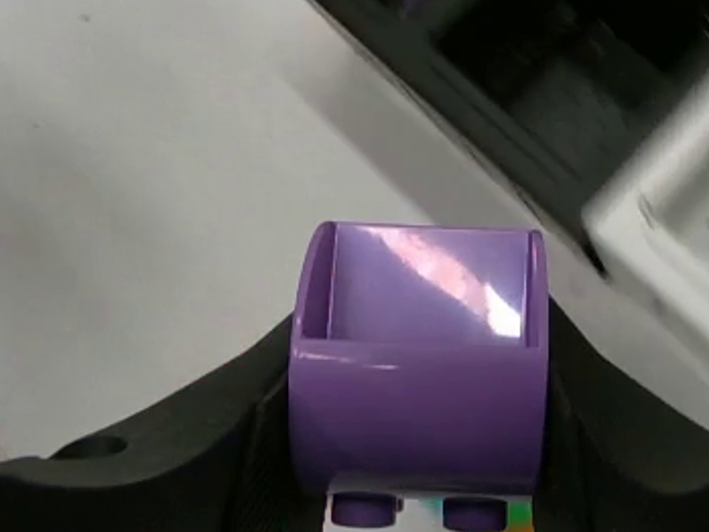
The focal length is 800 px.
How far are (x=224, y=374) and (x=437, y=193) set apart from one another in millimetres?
312

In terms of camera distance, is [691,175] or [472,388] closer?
[472,388]

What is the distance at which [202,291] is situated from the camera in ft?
1.475

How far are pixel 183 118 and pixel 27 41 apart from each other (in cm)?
13.2

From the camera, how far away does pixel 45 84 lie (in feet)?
1.677

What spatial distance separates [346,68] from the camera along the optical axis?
434 millimetres

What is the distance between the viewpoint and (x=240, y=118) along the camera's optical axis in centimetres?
45.5

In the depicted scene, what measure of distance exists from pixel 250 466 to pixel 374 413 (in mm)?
26

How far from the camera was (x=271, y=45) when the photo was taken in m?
0.454

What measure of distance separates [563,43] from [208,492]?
1.074 feet

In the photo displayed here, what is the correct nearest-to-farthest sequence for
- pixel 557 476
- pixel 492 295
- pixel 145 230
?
pixel 557 476 → pixel 492 295 → pixel 145 230

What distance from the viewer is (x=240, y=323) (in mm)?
438

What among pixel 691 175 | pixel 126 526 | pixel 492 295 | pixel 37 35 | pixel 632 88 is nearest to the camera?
pixel 126 526

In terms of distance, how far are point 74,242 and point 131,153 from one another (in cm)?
6.1

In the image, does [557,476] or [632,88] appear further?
[632,88]

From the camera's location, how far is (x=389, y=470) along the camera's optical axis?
0.355ft

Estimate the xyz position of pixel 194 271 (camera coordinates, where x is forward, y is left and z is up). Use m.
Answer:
(0.453, 0.086, -0.002)

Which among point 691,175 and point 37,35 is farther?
point 37,35

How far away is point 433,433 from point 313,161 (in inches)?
13.36

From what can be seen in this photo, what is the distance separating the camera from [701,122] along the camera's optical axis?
0.238 metres

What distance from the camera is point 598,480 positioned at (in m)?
0.067

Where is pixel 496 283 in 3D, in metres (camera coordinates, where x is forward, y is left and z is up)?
(0.116, -0.021, -0.003)

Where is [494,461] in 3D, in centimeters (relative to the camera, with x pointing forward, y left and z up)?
(10.6, -1.9, -2.6)
